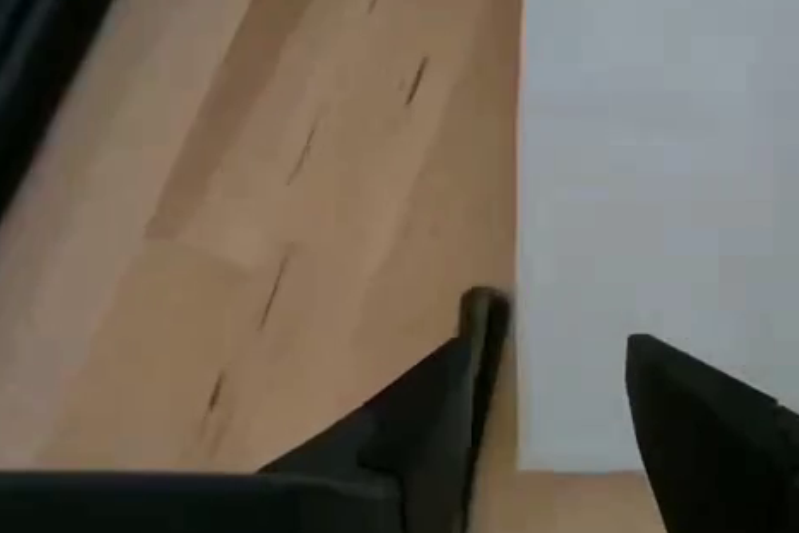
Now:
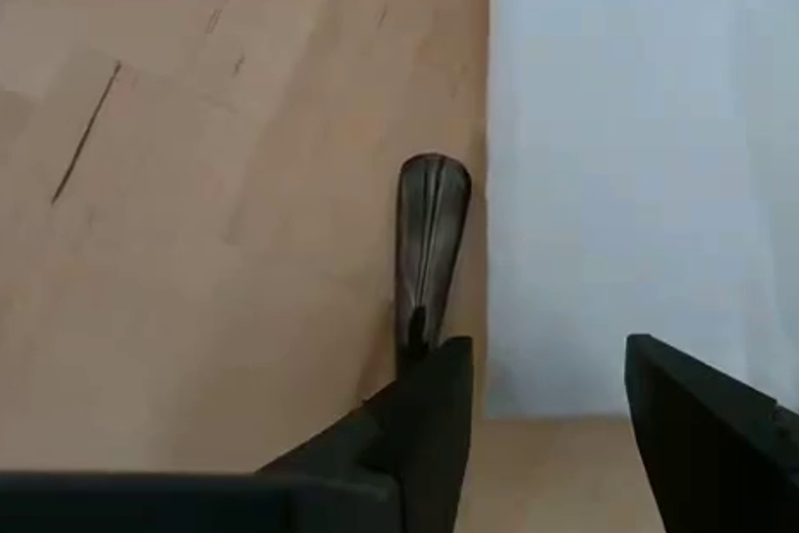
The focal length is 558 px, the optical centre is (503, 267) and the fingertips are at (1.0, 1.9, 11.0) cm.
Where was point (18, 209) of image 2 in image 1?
[239, 338]
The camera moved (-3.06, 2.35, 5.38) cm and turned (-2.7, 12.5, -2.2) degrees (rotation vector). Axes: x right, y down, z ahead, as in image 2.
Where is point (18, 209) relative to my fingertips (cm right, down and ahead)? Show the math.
Match in image 1: (239, 338)
Lens distortion: small
Corrected for the turn = (239, 338) rotated by (2.7, -12.5, 2.2) degrees = (69, 305)
Shift in y = 305 − 209 = 96 px
Pixels from centre = 305 − 267 = 38 px
Depth = (focal length × move down − pixels from centre × move ahead) ÷ shift = (558 × 2.35 − 38 × 5.38) ÷ 96 = (1311.3 − 204.44) ÷ 96 = 1106.86 ÷ 96 = 11.5 cm
Right of the camera ≈ -10.2 cm
Down from the camera ≈ -1.2 cm
From the fingertips = (right, down, depth) − fingertips = (-10.2, -1.2, 11.5) − (1.0, 1.9, 11.0) = (-11.2, -3.1, 0.5) cm
Between the fingers? no
